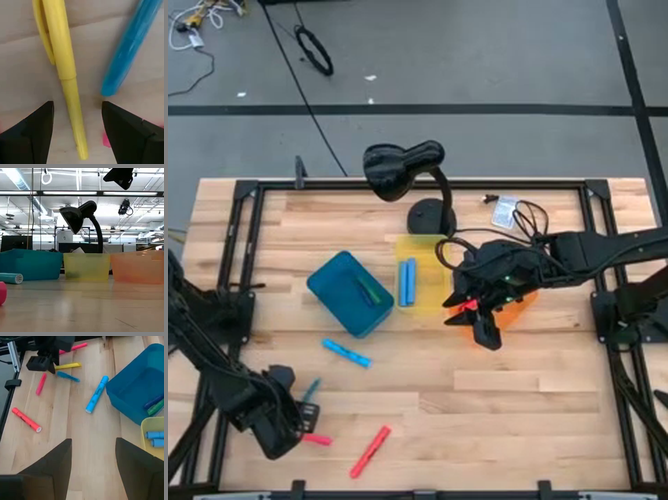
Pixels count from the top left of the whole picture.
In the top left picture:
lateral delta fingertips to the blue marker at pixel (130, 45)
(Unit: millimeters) 30mm to the right
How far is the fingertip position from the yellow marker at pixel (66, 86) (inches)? 0.9in
